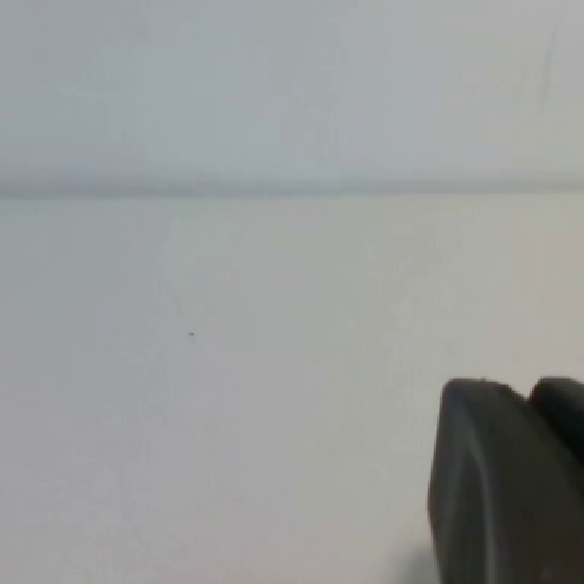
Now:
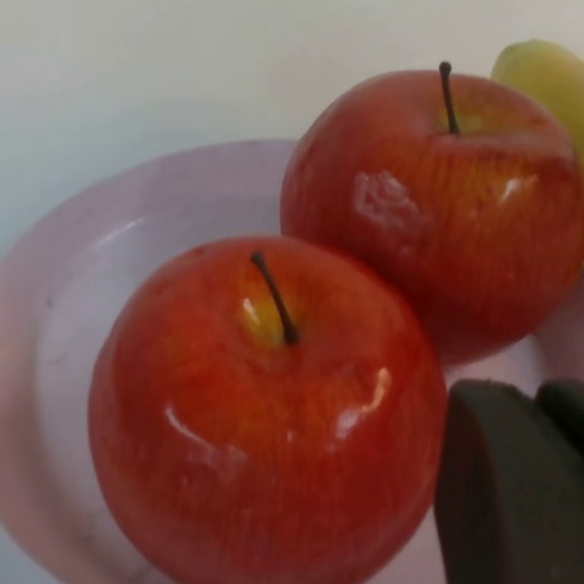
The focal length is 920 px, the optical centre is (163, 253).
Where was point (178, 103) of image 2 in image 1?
[177, 528]
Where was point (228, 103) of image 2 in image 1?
[223, 534]
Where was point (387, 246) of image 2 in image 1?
out of view
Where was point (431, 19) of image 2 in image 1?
[410, 462]
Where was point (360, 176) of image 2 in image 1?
out of view
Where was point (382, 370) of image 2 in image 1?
out of view
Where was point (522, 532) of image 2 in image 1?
on the gripper
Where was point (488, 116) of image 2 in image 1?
out of view
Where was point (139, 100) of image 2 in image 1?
[141, 520]
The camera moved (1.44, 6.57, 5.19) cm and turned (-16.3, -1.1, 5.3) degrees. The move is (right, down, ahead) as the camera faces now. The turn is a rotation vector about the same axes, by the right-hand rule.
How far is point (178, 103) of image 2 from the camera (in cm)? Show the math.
In image 1: (177, 528)
Lens distortion: small
With the camera's turn undone = (177, 528) rotated by (16.3, 1.1, -5.3) degrees = (206, 256)
Parallax in y = 256 − 103 = 153 px
Pixels from centre = 256 − 253 = 3 px
Depth = (focal length × move down − pixels from centre × move ahead) ÷ parallax = (920 × 6.57 − 3 × 5.19) ÷ 153 = (6044.4 − 15.57) ÷ 153 = 6028.83 ÷ 153 = 39.4 cm
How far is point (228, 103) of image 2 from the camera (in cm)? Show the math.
In image 1: (223, 534)
Lens distortion: small
With the camera's turn undone = (223, 534) rotated by (16.3, 1.1, -5.3) degrees = (251, 257)
Parallax in y = 257 − 103 = 154 px
Pixels from centre = 257 − 253 = 4 px
Depth = (focal length × move down − pixels from centre × move ahead) ÷ parallax = (920 × 6.57 − 4 × 5.19) ÷ 154 = (6044.4 − 20.76) ÷ 154 = 6023.64 ÷ 154 = 39.1 cm
